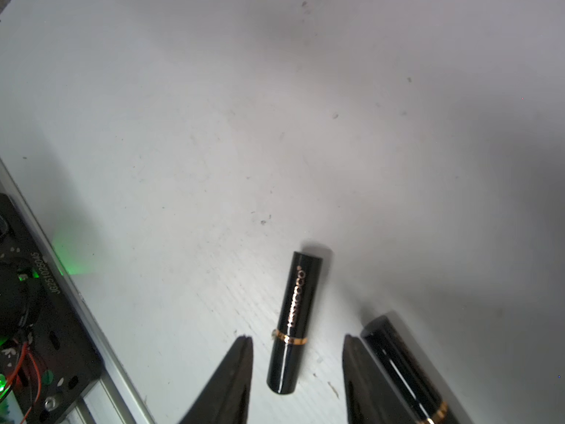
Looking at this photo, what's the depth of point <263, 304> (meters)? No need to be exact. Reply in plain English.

From the lens, point <263, 304> is about 0.18 meters away.

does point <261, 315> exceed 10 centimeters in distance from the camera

yes

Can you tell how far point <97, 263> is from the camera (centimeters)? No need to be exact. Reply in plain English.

Point <97, 263> lies at roughly 22 centimeters from the camera.

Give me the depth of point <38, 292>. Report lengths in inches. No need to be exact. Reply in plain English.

In camera coordinates, point <38, 292> has a depth of 8 inches.

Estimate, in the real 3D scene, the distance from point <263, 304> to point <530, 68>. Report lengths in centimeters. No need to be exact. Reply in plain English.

The 3D distance between point <263, 304> and point <530, 68> comes to 23 centimeters.

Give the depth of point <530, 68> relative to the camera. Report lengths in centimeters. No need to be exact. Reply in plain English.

Measured from the camera, point <530, 68> is 15 centimeters away.

